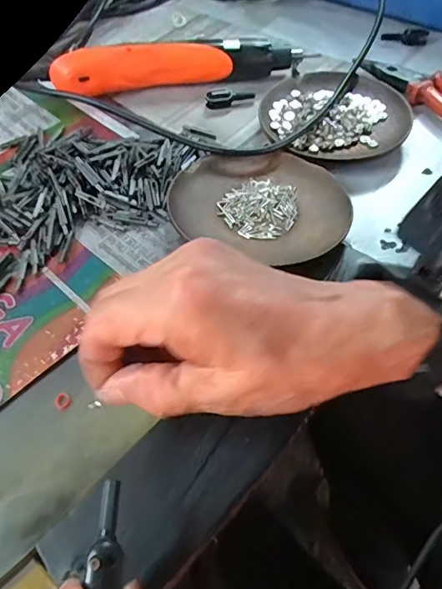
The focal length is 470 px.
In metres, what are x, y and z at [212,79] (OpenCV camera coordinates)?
(-0.008, -0.188, 0.410)

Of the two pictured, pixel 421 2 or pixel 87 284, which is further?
pixel 421 2

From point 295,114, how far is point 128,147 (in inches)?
5.27

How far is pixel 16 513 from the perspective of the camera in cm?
20.9

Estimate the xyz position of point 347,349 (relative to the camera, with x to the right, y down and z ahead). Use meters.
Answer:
(0.046, 0.020, 0.170)

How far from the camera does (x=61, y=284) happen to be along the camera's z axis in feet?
0.96

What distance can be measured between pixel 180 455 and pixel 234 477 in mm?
27

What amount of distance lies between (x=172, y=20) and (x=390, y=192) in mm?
325

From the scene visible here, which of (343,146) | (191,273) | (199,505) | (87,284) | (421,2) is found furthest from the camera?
(421,2)

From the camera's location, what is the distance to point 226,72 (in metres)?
0.41

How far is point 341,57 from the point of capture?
44.7cm

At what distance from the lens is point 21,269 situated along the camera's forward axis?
297mm

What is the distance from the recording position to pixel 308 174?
327 millimetres

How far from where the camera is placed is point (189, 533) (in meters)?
0.20

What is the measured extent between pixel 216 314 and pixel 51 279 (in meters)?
0.17

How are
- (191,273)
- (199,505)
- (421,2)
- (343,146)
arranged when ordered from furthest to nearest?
(421,2)
(343,146)
(199,505)
(191,273)

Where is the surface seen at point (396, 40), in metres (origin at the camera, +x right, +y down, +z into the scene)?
(0.170, -0.246, 0.454)

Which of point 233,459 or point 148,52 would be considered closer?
point 233,459

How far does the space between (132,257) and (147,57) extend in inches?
8.07

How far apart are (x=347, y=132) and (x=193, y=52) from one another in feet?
0.50

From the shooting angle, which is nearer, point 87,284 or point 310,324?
point 310,324

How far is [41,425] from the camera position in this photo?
0.24 meters

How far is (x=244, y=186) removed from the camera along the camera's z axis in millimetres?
324
